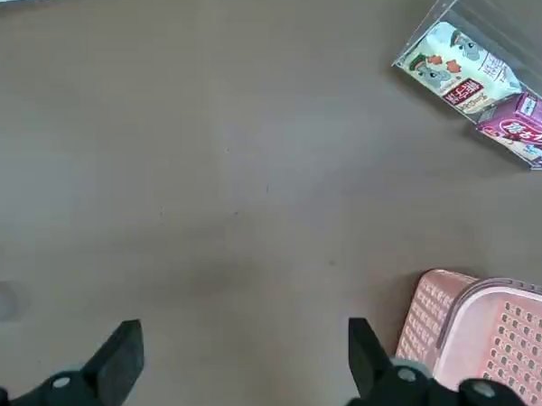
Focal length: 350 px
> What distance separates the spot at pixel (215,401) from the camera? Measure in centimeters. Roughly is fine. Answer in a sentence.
The spot at pixel (215,401) appears at a camera distance of 65 cm.
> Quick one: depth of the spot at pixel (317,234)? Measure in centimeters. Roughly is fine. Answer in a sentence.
The distance between the lens and the spot at pixel (317,234) is 63 cm.
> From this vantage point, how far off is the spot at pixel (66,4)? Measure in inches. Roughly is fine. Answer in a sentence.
The estimated depth of the spot at pixel (66,4) from the camera is 23 in.
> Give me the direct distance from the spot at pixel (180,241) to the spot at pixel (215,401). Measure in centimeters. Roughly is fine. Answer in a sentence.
The distance of the spot at pixel (180,241) from the spot at pixel (215,401) is about 31 cm.
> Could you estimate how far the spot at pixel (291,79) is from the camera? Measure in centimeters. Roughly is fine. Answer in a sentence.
Seen from the camera, the spot at pixel (291,79) lies at a depth of 61 cm.
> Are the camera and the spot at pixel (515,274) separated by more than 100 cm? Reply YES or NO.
NO
